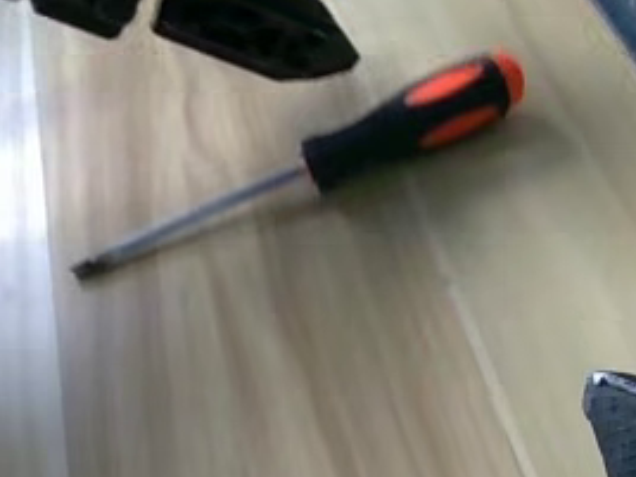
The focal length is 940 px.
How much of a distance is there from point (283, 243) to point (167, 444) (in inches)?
3.47

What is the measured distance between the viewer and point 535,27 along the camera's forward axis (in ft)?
1.317

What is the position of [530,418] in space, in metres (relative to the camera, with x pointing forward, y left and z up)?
(0.286, -0.063, -0.054)

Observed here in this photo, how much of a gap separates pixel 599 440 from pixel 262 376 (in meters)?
0.205

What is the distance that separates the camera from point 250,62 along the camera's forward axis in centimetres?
32.2

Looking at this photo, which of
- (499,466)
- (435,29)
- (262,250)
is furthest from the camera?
(435,29)

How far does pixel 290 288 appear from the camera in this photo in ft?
1.072

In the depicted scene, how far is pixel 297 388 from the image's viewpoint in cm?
30.0

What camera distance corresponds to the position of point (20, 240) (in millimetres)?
357

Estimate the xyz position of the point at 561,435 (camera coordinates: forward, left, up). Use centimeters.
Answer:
(28.1, -7.1, -5.8)

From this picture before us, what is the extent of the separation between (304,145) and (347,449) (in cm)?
12.1

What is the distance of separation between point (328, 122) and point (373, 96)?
22 mm

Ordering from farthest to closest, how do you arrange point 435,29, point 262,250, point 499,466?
1. point 435,29
2. point 262,250
3. point 499,466

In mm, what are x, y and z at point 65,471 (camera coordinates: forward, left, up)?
(287, 80, -74)

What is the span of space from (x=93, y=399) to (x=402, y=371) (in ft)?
0.333

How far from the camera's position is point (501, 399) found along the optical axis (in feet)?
0.954

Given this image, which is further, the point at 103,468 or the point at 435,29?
the point at 435,29

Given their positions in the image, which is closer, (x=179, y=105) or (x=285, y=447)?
(x=285, y=447)

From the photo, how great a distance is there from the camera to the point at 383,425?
288 mm

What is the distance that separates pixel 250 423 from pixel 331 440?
26mm

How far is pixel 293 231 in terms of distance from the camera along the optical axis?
0.343m

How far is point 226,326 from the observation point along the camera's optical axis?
319 millimetres
